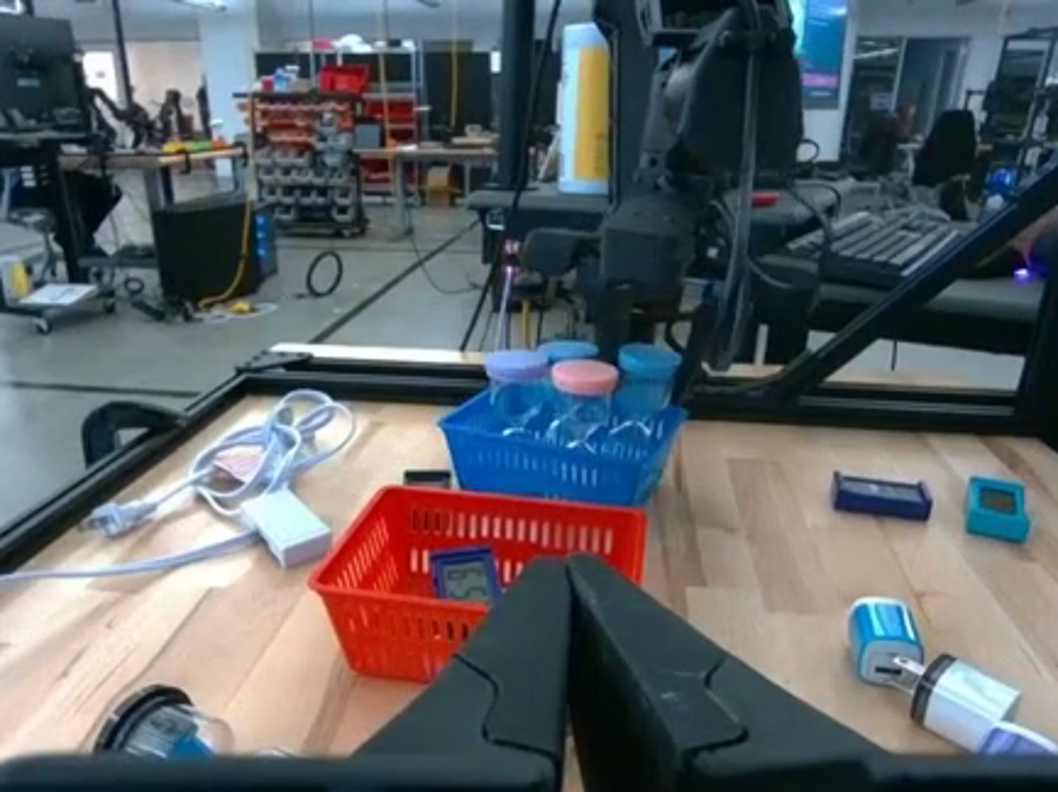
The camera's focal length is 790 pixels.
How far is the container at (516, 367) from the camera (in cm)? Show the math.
True size ≈ 5.8 cm
Edge pixels: (514, 349), (520, 432)
Size in pixels = sqrt((520 - 514)^2 + (432 - 349)^2) = 83 px
Depth = focal length * true size / size in pixels = 790 * 5.8 / 83 = 55.2 cm
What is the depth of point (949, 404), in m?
0.711
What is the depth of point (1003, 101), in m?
4.225
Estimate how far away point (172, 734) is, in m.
0.314
